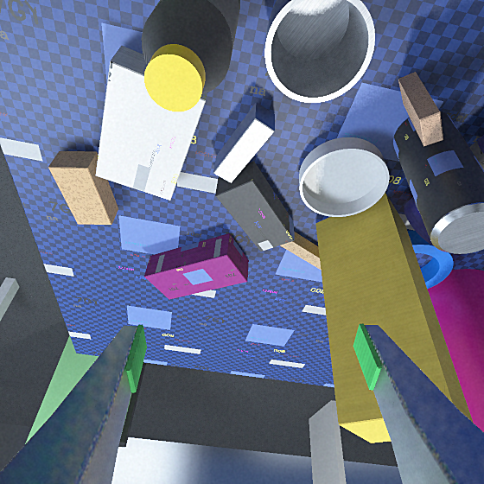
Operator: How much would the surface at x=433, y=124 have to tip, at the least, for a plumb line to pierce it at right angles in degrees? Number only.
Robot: 0
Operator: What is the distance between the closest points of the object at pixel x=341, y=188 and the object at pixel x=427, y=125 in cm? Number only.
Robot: 4.5
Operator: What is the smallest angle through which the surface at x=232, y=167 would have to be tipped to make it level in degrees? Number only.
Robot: 0
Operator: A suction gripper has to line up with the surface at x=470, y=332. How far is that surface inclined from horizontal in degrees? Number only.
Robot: 88
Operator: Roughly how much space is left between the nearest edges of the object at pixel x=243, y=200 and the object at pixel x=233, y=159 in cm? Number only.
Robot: 0.5
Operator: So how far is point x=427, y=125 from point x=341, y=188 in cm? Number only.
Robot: 13.9
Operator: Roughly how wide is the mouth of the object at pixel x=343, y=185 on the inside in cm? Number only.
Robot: 8.5
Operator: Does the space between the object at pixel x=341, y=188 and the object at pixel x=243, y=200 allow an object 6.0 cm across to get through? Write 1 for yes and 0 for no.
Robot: 0
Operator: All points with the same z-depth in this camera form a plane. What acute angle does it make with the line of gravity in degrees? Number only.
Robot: 42
